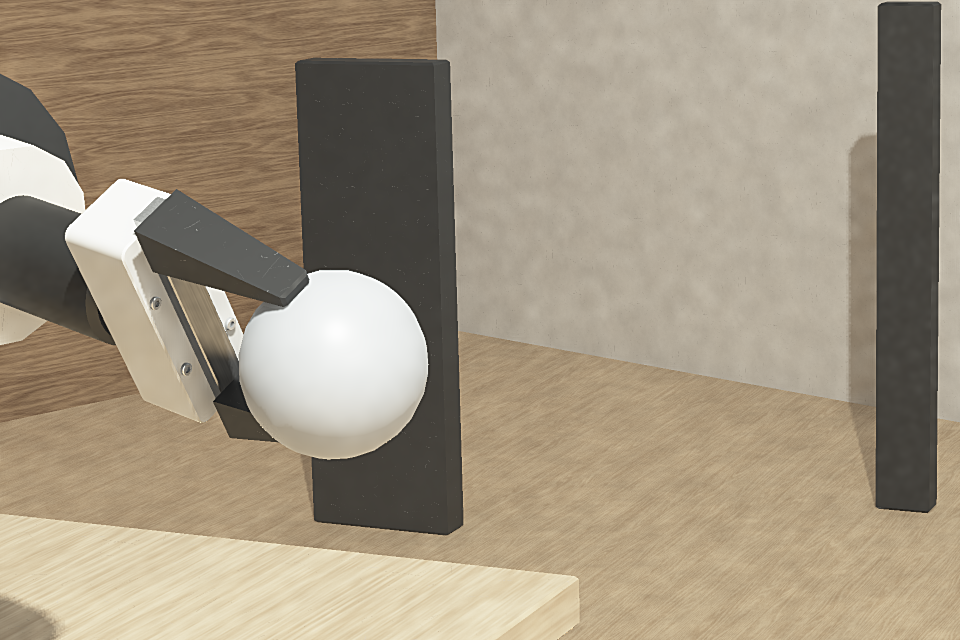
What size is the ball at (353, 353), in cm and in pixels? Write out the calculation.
Real size ≈ 6.6 cm
Opposite edges: (254, 417), (414, 315)
Size in the image = √((414 - 254)² + (417 - 315)²) = 190 px
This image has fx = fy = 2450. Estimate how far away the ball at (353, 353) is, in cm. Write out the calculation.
Distance from the camera = focal length · real size / size in the image = 2450 · 6.6 / 190 = 85.1 cm
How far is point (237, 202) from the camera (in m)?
4.80
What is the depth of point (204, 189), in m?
4.75
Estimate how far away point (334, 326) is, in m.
0.83
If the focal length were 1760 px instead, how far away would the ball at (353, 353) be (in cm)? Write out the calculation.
Distance from the camera = focal length · real size / size in the image = 1760 · 6.6 / 190 = 61.1 cm
